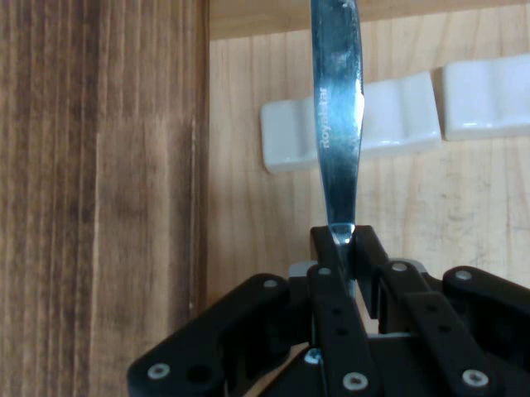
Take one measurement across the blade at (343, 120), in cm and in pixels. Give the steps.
True size ≈ 1.6 cm
Edges: (316, 122), (361, 120)
Apparent size = sqrt((361 - 316)^2 + (122 - 120)^2) = 45 px
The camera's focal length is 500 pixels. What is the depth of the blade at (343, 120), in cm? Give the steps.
Depth = focal length * true size / apparent size = 500 * 1.6 / 45 = 17.8 cm
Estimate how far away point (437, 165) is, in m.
0.296
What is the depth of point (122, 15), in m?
0.239
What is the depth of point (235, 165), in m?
0.327
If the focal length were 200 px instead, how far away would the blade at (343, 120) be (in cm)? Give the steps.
Depth = focal length * true size / apparent size = 200 * 1.6 / 45 = 7.1 cm
